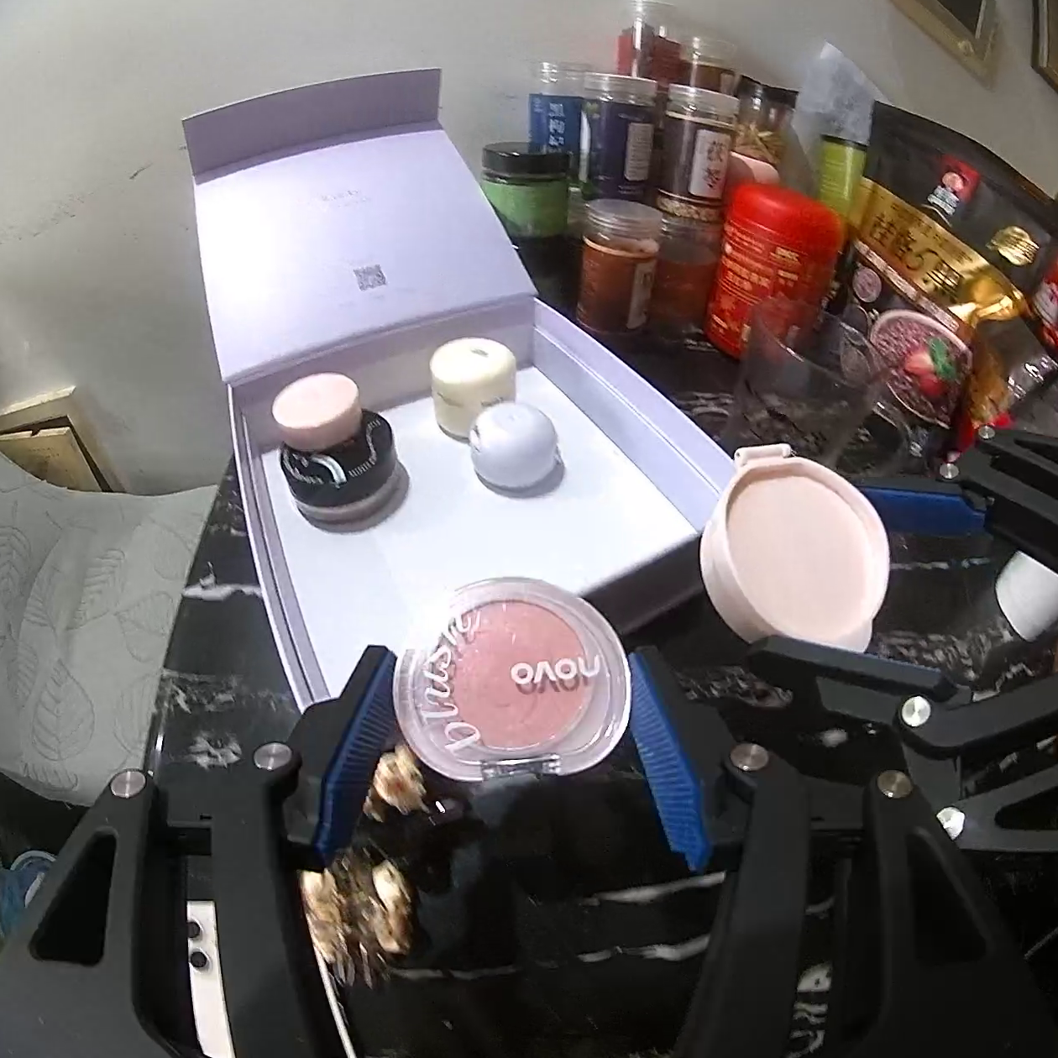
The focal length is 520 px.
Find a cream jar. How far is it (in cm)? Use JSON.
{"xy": [473, 384], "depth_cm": 29.6}
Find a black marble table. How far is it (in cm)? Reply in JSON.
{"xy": [589, 946], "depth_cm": 15.0}
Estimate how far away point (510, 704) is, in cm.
11.3
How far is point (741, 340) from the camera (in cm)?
39.9
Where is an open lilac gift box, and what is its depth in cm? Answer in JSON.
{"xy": [685, 447], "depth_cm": 27.2}
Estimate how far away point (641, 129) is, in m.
0.32
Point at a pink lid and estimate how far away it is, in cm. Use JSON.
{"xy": [316, 408], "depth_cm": 26.5}
